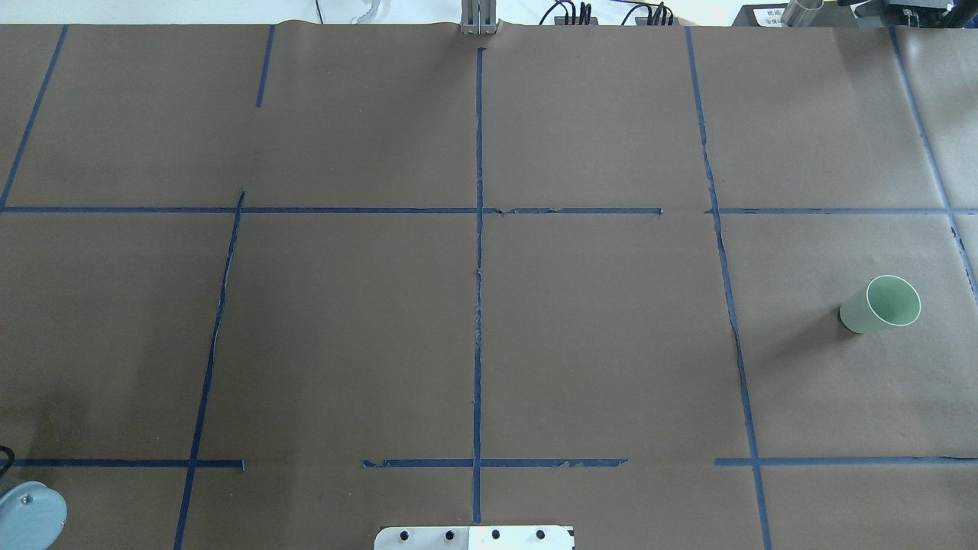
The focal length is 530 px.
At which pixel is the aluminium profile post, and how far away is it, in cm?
(477, 17), 99.2 cm
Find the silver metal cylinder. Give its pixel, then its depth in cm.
(798, 14), 107.6 cm
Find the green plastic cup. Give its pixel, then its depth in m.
(888, 299), 0.803 m
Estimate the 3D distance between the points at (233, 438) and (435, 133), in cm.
58.9
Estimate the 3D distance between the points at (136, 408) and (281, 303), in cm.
24.9
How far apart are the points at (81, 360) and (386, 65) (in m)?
0.704
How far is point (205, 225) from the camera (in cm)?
88.8
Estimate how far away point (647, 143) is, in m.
0.943
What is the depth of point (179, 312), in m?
0.829
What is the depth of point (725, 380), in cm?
79.8
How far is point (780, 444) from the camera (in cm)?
76.8
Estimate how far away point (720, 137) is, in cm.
95.0
